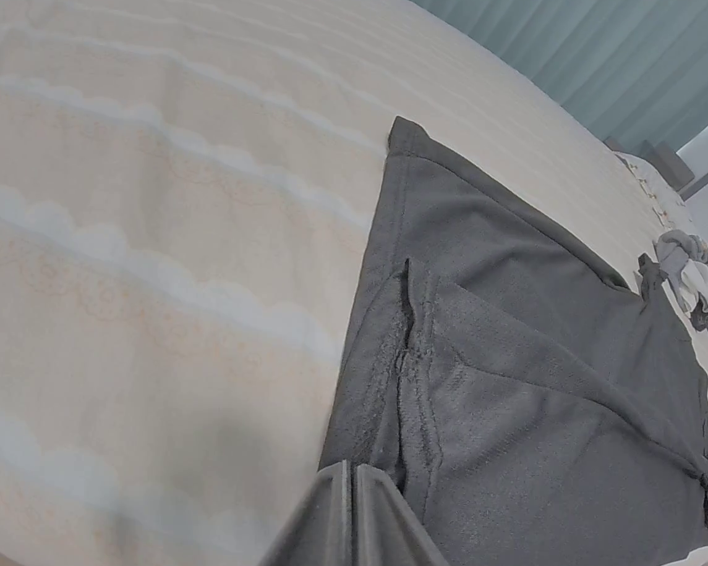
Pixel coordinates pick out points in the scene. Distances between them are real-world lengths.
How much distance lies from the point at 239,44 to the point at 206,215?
0.205 metres

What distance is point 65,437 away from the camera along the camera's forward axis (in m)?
0.072

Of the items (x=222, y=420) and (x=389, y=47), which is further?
(x=389, y=47)

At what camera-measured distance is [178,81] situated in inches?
6.92

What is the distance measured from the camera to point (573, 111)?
130.3cm

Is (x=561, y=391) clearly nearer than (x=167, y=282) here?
No

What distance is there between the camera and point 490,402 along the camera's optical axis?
0.135 m

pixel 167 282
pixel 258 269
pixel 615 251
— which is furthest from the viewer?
pixel 615 251

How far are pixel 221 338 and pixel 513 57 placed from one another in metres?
1.705

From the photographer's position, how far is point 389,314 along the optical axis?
0.138m

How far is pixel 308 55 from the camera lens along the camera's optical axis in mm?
271

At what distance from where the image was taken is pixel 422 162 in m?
0.223

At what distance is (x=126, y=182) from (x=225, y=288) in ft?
0.231

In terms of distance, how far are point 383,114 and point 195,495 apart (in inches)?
11.35

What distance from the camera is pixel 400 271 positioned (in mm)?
160

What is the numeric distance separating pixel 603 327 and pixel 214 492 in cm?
29.5

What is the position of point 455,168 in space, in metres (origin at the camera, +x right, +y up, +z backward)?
(0.078, 0.089, -0.236)

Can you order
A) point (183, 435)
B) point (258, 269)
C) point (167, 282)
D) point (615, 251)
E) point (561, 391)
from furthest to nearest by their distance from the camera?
point (615, 251)
point (561, 391)
point (258, 269)
point (167, 282)
point (183, 435)

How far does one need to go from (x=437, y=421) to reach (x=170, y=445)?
0.100 metres

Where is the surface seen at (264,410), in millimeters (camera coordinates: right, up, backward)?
(-32, -45, -105)

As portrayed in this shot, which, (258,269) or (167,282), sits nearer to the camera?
(167,282)

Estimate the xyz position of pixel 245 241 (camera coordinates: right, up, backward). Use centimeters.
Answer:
(-4.8, 1.9, -13.7)

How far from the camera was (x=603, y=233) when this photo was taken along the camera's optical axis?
388 millimetres
